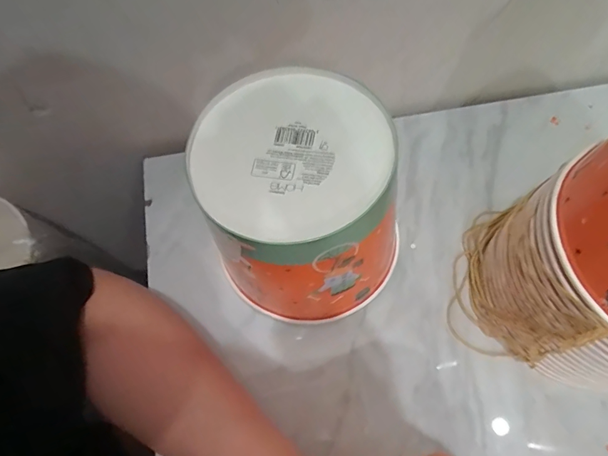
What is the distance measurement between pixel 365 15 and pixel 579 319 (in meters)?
0.274

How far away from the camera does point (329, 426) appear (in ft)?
0.998

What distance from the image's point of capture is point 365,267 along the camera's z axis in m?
0.283

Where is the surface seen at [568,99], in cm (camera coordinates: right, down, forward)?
(30.3, -14.7, 44.4)

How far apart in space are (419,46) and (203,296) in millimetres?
298

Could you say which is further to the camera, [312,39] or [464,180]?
[464,180]

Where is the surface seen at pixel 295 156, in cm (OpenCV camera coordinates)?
(-0.5, -4.6, 25.7)

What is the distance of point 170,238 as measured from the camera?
0.372 metres

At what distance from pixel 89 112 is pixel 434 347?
0.380 meters

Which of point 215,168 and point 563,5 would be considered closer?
point 215,168

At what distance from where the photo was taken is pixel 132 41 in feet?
1.051

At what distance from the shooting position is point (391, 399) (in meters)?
0.312

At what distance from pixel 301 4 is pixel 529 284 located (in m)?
0.270

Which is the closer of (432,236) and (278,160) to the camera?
(278,160)

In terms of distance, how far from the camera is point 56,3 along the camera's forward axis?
0.217 m

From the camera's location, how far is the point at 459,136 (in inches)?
16.57

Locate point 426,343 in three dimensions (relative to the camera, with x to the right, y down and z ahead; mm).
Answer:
(103, 97, 331)

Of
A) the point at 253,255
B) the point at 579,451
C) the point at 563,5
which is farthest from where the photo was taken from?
the point at 563,5

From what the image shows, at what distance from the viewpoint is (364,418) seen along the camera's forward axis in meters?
0.307

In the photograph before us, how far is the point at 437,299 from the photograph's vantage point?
1.139 ft

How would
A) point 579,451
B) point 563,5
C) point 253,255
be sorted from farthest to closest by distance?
1. point 563,5
2. point 579,451
3. point 253,255

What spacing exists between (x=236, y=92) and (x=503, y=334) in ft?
0.918

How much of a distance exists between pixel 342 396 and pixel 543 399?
0.530ft
